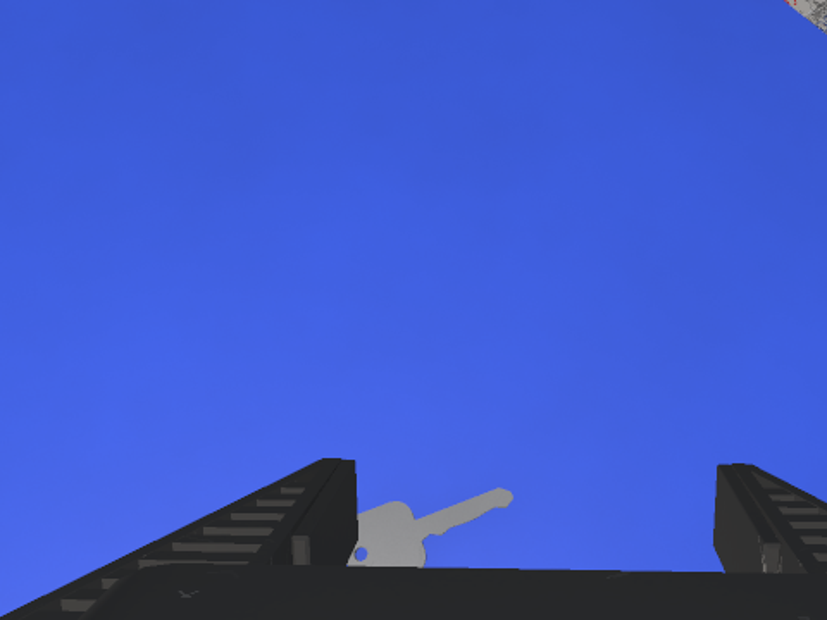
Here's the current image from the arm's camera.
how far do I still have to push forward to be even with the key
In cm, please. Answer in a sentence. -> Along the gripper's pointing direction, the key lies ahead of the fingertips by 8.7 centimetres.
how to center the jaws on the key? left or right, up or down, how much
In cm, please. Answer in a sentence. -> The lateral and vertical move bringing the gripper in line with the key is 3.8 centimetres left and 5.0 centimetres down.
Is pixel (605, 396) further left than the gripper is? -> no
Estimate how far pixel (331, 143) sits to the left or right of the gripper tips. In cm, please. Answer in a sentence. -> The lateral move that lines the hand up with pixel (331, 143) is 7.3 centimetres left.
Along the gripper's pointing direction, how far is the fingertip plane from pixel (331, 143)? In cm, please. Answer in a sentence. -> To be level with pixel (331, 143), the gripper must still advance 15.4 centimetres.
How far ahead along the tool axis is pixel (605, 396) from the TCP? In cm, please. Answer in a sentence. -> To be level with pixel (605, 396), the gripper must still advance 11.4 centimetres.
Does the robot need to move its hand up or down, as its camera sees things, to point at pixel (331, 143)? Answer in a sentence. -> For the jaws to point directly at pixel (331, 143), the camera frame direction is up.
